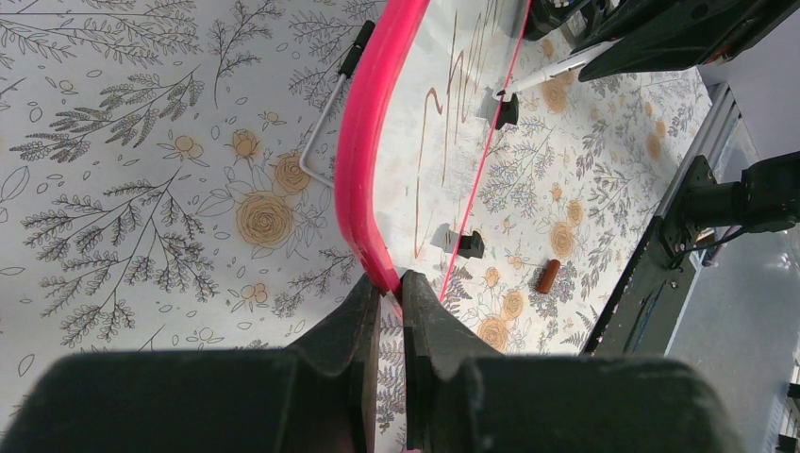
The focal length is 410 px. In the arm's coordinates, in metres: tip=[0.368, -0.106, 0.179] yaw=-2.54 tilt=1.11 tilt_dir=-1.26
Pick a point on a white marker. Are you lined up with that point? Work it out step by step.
White marker: pixel (581, 58)
Where the gripper would land if lowered vertically: (282, 288)
Offset right in the picture ≈ 0.166 m
Offset up in the picture ≈ 0.159 m
Picture right, in the arm's axes = (cos(yaw), sin(yaw)) = (cos(-2.54), sin(-2.54)) = (-0.824, -0.566)
Picture up, in the arm's axes = (-sin(yaw), cos(yaw)) = (0.566, -0.824)
Move = offset right · picture right + offset up · picture up = 0.166 · (-0.824, -0.566) + 0.159 · (0.566, -0.824) = (-0.047, -0.225) m
Goal = tip + move = (0.368, -0.106) + (-0.047, -0.225) = (0.321, -0.331) m
Length of the move = √((-0.047)² + (-0.225)²) = 0.230 m
Lined up (within 0.02 m)? 0.230 ≥ 0.02, so no
